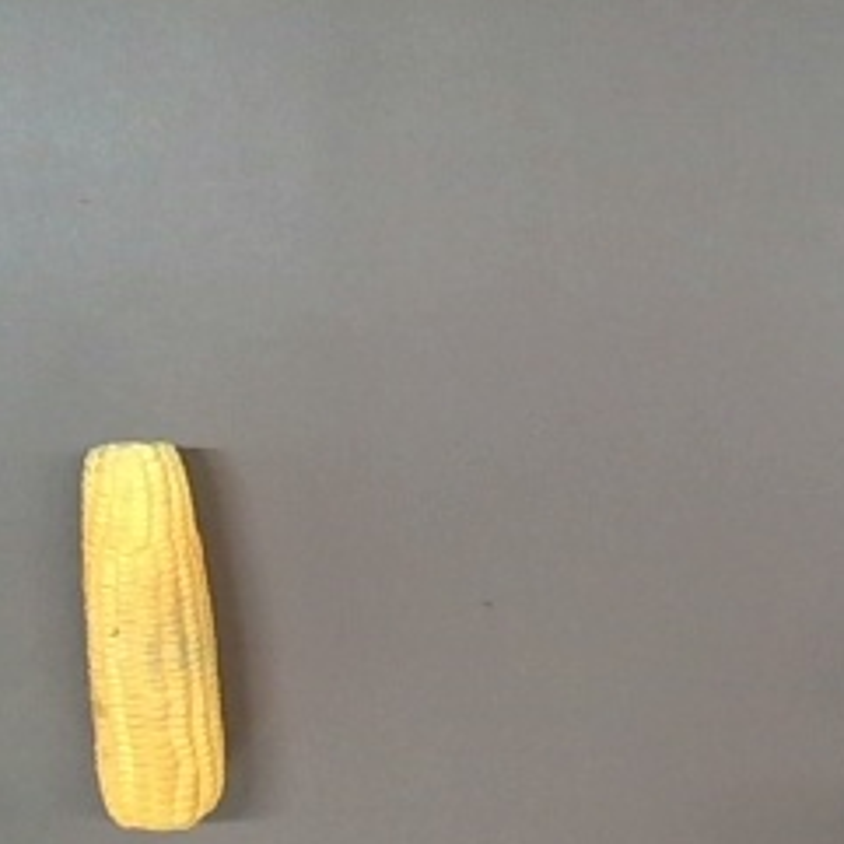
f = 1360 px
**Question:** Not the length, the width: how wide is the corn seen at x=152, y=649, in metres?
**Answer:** Around 0.047 metres

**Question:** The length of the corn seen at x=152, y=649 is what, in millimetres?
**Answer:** Around 154 millimetres

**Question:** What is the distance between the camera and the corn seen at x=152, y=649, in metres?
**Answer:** Around 0.524 metres

